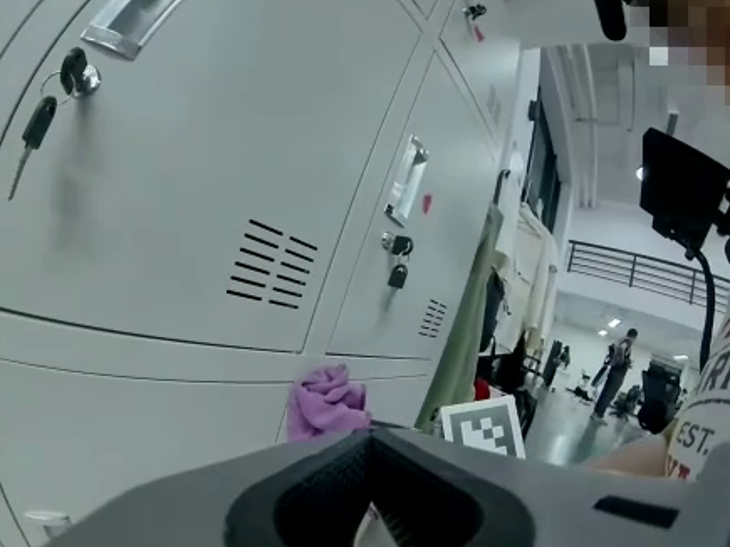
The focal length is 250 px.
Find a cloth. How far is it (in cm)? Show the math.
Pixel: (329, 398)
Edges: (286, 409), (365, 392)
Apparent span = √((365 - 286)² + (409 - 392)²) = 81 px
Physical span ≈ 8.2 cm
Depth = focal length · physical span / apparent span = 250 · 8.2 / 81 = 25.3 cm
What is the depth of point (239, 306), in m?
0.187
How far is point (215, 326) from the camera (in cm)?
17.6
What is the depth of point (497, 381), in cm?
182.2
